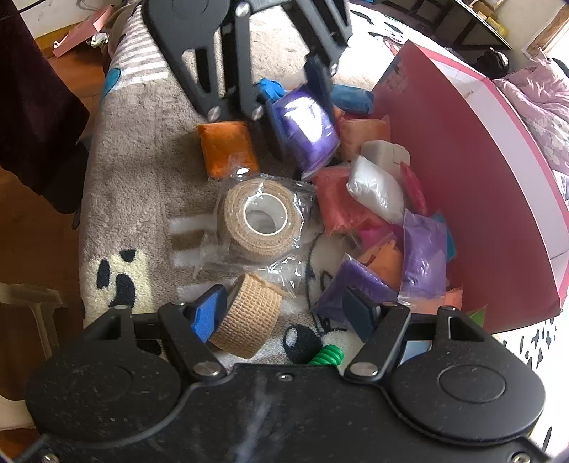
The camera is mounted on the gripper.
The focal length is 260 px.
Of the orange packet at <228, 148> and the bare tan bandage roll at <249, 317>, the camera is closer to the bare tan bandage roll.
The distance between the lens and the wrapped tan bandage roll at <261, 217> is 6.4 in.
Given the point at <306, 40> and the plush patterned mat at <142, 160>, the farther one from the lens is the plush patterned mat at <142, 160>.
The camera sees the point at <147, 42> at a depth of 9.4 in.
